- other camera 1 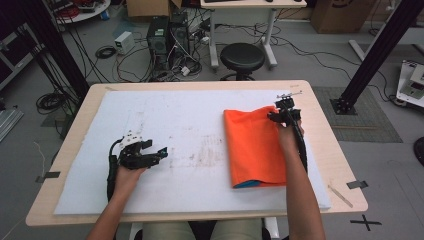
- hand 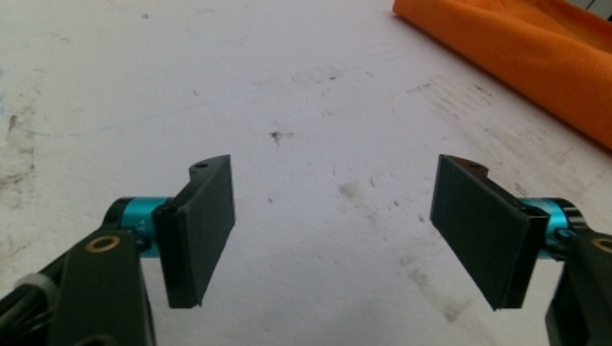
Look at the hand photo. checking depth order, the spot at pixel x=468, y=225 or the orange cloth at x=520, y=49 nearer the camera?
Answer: the spot at pixel x=468, y=225
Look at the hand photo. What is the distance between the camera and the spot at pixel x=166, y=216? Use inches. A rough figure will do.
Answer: approximately 3 inches
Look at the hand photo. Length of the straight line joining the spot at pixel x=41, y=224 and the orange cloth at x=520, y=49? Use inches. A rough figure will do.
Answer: approximately 13 inches
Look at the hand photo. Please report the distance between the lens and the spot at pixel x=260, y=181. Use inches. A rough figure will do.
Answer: approximately 6 inches
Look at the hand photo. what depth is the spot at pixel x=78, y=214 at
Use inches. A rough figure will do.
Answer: approximately 5 inches
